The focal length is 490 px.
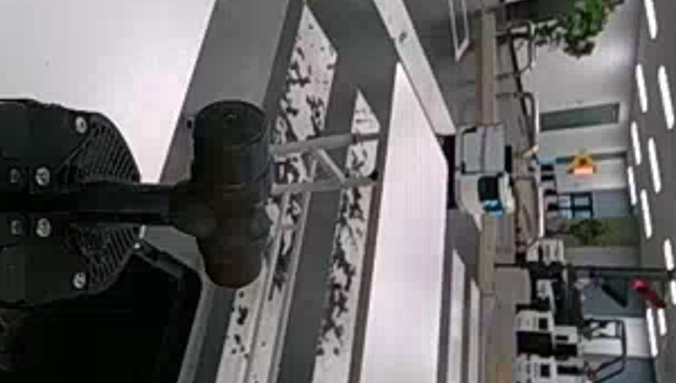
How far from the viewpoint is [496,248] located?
6.877 m

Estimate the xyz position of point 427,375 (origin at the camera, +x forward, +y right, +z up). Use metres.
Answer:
(1.422, 0.252, -0.528)

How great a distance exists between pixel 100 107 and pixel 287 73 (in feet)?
6.193

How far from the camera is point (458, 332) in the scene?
16.590 feet

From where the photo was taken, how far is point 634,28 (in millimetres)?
9612

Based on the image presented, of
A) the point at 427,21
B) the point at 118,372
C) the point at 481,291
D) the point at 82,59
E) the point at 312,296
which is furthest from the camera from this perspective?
the point at 481,291

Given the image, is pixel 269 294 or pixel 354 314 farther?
pixel 354 314

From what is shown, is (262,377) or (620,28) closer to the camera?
(262,377)

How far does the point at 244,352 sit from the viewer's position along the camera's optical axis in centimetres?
184.3

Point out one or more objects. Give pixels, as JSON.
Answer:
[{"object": "black mallet", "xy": [226, 161]}]

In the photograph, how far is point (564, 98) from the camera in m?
11.094

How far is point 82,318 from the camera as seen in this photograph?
384 mm

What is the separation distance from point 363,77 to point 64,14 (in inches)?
113.00

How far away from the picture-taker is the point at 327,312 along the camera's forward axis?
8.230 ft

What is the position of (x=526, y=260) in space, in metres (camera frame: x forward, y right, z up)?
(7.358, 2.709, -1.003)

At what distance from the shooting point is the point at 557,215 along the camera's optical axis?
12.569m

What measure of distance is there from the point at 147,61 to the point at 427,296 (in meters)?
1.155

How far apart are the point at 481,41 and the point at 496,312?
13.305 feet
